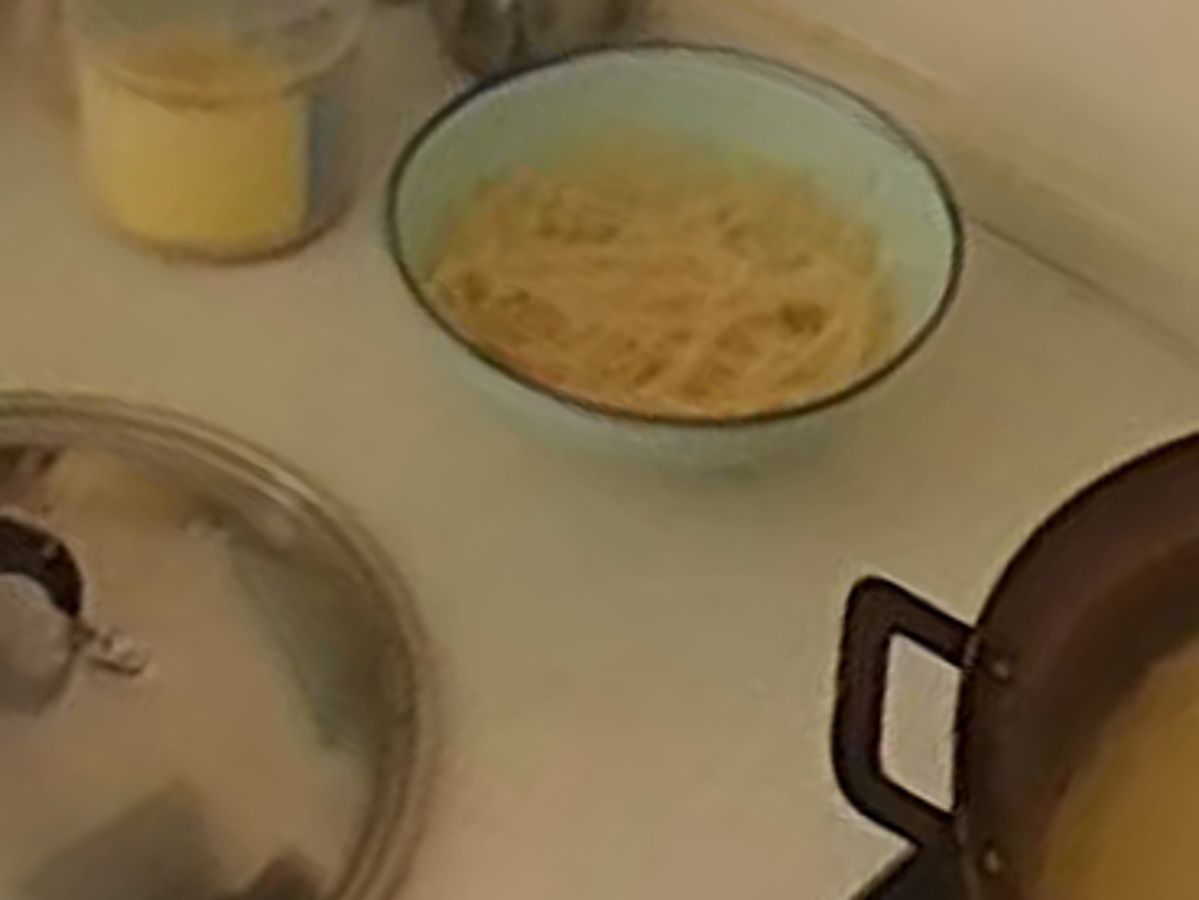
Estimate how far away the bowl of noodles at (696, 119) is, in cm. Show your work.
Edge pixels: (386, 250), (967, 250)
Physical size ≈ 22.3 cm
Size in pixels = 967 − 386 = 581 px
Focal length ≈ 2410 px
Depth = focal length × physical size ÷ size in pixels = 2410 × 22.3 ÷ 581 = 92.5 cm
